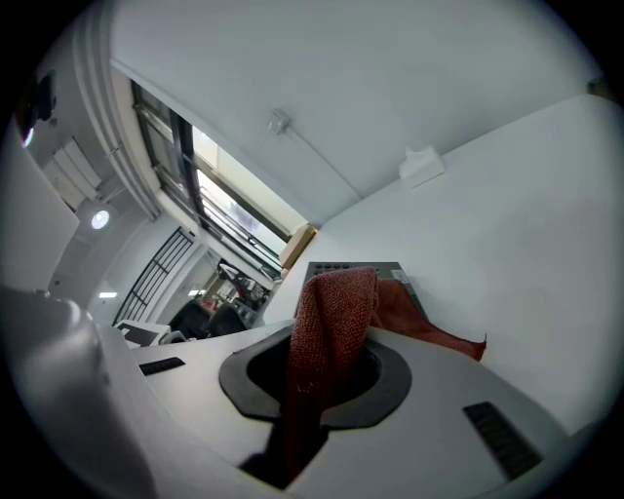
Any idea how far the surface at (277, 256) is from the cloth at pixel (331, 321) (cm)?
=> 237.6
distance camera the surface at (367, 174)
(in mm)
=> 537
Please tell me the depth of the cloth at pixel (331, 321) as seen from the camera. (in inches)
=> 2.8
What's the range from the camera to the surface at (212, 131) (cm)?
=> 62.7
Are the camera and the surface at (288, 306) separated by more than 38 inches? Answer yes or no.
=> no
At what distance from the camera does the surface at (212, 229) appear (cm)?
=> 313.4
